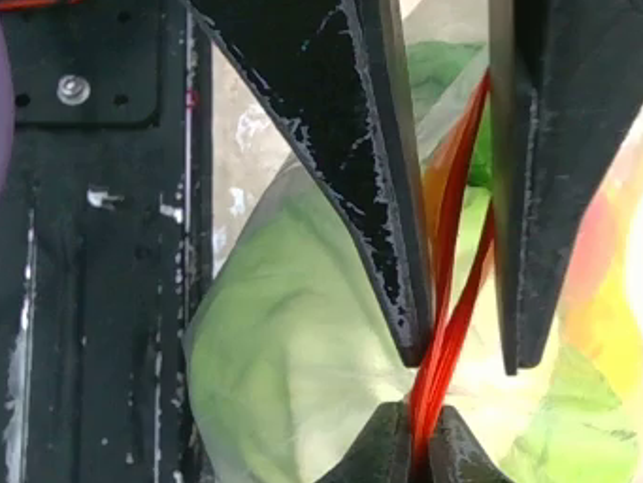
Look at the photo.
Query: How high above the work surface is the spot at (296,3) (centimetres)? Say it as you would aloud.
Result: twenty-nine centimetres
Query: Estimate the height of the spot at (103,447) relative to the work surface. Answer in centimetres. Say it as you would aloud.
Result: zero centimetres
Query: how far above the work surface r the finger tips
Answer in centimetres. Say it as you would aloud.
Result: twenty-one centimetres
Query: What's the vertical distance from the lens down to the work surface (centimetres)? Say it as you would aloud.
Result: thirty-five centimetres
